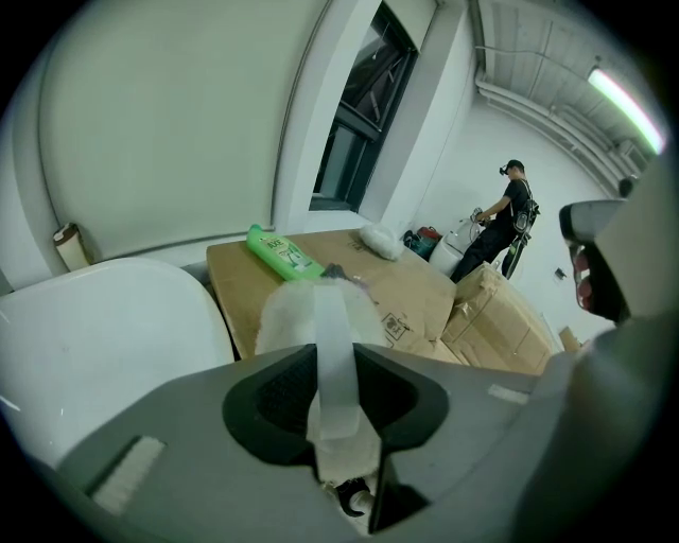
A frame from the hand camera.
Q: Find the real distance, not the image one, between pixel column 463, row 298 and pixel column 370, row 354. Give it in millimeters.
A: 589 millimetres.
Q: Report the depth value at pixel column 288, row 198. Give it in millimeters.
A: 552 millimetres.
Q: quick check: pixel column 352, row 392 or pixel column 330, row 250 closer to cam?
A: Pixel column 352, row 392.
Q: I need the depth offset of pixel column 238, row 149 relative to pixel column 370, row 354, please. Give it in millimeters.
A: 336 millimetres.
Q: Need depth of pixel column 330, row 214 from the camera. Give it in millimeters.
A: 1111 millimetres.
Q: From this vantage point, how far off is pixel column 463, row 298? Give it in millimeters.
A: 480 millimetres.
